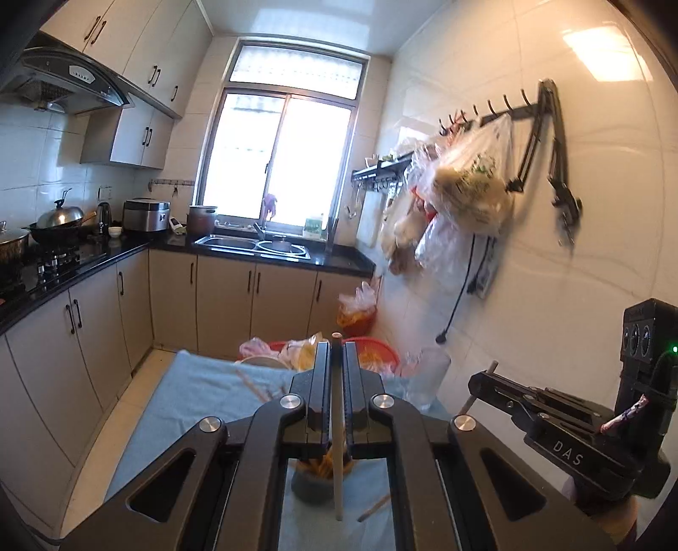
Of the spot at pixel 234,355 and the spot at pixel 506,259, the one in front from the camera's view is the spot at pixel 506,259.
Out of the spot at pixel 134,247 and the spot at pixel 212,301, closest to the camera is the spot at pixel 134,247.
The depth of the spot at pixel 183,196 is 1722 millimeters.
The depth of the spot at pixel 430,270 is 791 millimeters.
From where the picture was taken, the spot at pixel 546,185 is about 458 millimeters away.
